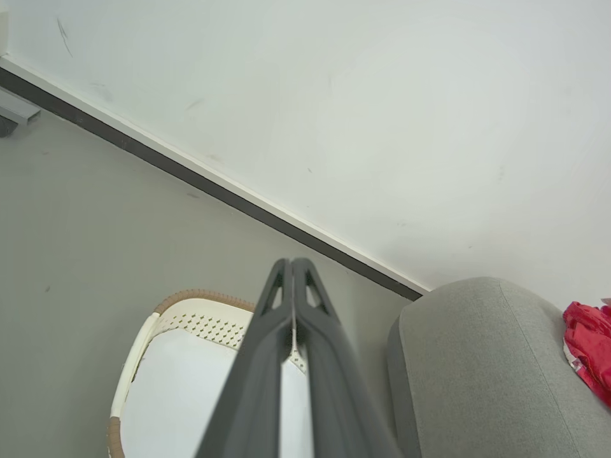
Q1. What distance is there between the spot at <220, 124> and the spot at <52, 152> (inches)? Just the number.
A1. 13.4

Q2. What's the camera depth reading for the spot at <52, 152> (inches)? Just the number.
A2. 23.0

Q3. For the spot at <0, 247> and the spot at <221, 287>, whose distance to the camera is larger?
A3. spot at <221, 287>

Q4. The spot at <220, 124>: more than 20 in from the lens or not?
A4. yep

Q5. What distance separates the spot at <59, 177> from the camera (inches)? Just the number.
A5. 22.1

Q6. Please tell me the depth of the spot at <470, 185> as seen from the camera. In inches, please. Just the number.
A6. 29.0

Q7. what depth is the spot at <9, 27> at
In inches, please. Just the number.
A7. 21.3

Q8. Kindly provide the distance between the spot at <470, 185> and the spot at <59, 177>. In inches, please. Just the number.
A8. 34.2

